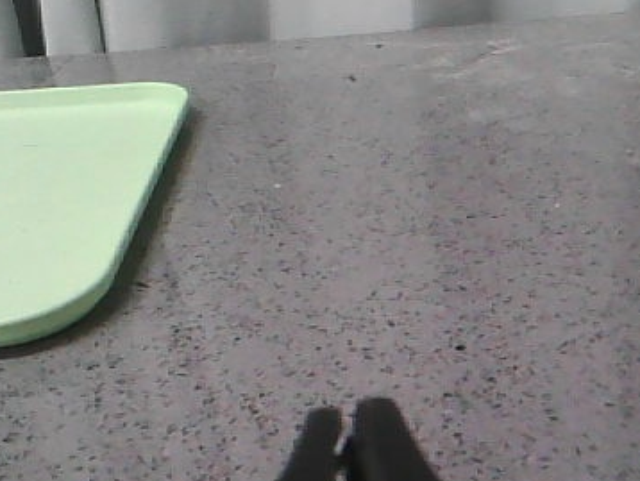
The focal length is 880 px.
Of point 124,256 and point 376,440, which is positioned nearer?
point 376,440

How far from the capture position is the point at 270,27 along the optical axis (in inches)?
26.27

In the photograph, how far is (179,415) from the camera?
0.854 feet

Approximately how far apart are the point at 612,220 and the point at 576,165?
0.191ft

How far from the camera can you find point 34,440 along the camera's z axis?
0.841 ft

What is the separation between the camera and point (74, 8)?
65.2 centimetres

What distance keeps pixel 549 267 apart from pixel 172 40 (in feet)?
1.411

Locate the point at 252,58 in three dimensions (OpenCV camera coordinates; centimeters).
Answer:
(-4.6, -12.6, 60.9)

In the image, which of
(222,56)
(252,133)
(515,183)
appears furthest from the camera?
(222,56)

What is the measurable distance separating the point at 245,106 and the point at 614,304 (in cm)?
28.4

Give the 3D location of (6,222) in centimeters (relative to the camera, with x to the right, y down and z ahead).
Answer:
(-13.6, -0.8, 38.9)

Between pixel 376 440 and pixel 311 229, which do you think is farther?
pixel 311 229

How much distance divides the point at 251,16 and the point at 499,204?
1.166 feet

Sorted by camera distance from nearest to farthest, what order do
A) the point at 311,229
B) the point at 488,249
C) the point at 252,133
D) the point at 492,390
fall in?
the point at 492,390, the point at 488,249, the point at 311,229, the point at 252,133

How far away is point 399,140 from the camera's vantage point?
445 millimetres

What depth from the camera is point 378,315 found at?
0.980 ft

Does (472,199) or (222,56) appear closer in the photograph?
(472,199)

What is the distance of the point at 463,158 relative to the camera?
41.9cm

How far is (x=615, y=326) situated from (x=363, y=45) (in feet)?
1.257

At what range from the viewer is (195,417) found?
0.849ft

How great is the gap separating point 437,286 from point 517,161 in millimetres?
121

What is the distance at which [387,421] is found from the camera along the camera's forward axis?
0.108 metres

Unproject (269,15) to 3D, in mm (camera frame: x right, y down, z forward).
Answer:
(-38, -170, 663)
